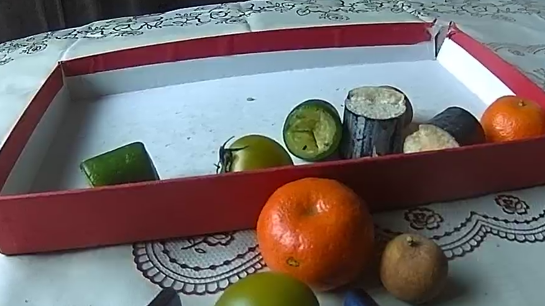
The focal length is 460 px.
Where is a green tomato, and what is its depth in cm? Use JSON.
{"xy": [254, 153], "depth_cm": 20.1}
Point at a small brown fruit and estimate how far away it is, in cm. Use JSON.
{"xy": [412, 269], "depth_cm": 15.6}
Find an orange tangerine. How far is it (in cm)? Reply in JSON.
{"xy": [315, 233], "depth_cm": 16.2}
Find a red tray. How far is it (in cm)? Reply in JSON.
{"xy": [177, 211], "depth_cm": 19.2}
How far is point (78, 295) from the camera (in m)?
0.178
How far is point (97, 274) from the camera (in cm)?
18.9
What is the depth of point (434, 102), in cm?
30.7
